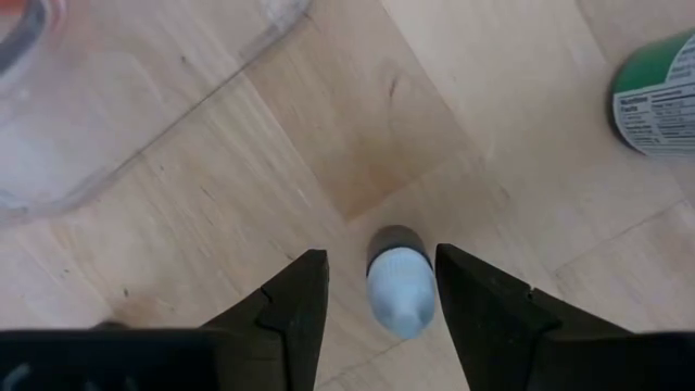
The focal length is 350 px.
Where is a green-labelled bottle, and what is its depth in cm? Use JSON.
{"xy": [657, 92], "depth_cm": 8.5}
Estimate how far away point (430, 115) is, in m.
0.110
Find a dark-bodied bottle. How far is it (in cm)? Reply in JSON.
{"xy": [400, 286], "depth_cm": 7.9}
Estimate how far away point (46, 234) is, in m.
0.127
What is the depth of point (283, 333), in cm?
5.7
